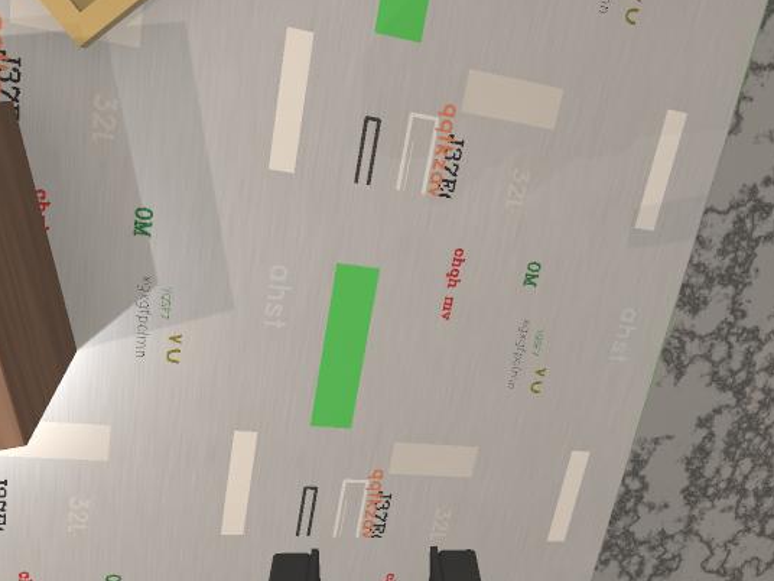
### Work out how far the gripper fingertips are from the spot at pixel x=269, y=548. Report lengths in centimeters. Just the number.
19.2

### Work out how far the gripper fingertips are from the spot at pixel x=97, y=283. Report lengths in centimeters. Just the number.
17.5

